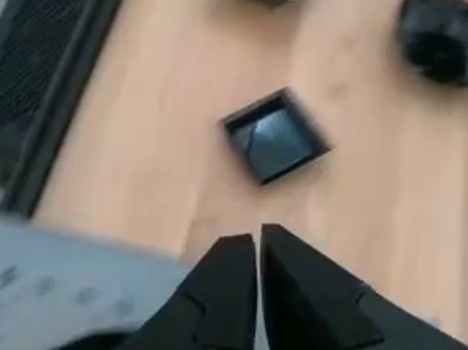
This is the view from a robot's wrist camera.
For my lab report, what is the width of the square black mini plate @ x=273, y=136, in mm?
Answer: 60 mm.
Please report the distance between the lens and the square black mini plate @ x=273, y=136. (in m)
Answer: 0.386 m.
